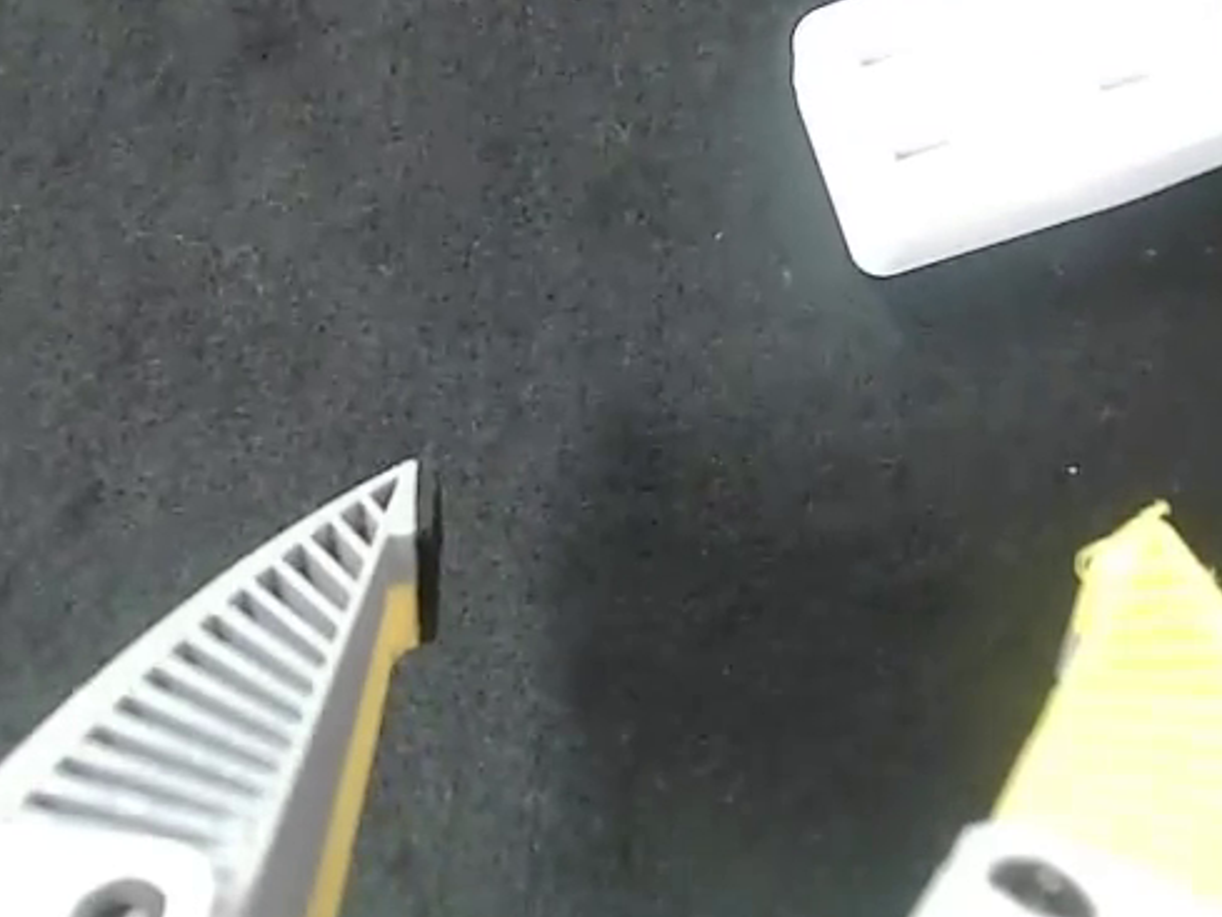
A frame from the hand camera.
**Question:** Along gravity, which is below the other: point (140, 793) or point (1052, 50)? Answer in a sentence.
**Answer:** Of point (140, 793) and point (1052, 50), point (1052, 50) is lower.

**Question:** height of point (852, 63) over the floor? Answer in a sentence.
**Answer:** Relative to the floor, the height of point (852, 63) is 19 millimeters.

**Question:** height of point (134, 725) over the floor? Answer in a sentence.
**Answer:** Relative to the floor, the height of point (134, 725) is 62 millimeters.

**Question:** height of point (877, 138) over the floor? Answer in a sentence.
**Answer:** Measured up from the floor, point (877, 138) is at 19 millimeters.

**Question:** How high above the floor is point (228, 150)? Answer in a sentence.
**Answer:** Point (228, 150) is 0 millimeters above the floor.

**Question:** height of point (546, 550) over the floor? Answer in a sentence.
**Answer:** Relative to the floor, the height of point (546, 550) is 0 millimeters.

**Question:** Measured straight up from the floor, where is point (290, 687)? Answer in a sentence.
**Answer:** Measured up from the floor, point (290, 687) is at 54 millimeters.

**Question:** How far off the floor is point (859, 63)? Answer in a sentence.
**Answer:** Measured up from the floor, point (859, 63) is at 19 millimeters.

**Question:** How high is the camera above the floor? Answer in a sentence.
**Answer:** The camera is 146 millimeters above the floor.

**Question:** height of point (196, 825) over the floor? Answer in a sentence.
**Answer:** Measured up from the floor, point (196, 825) is at 67 millimeters.

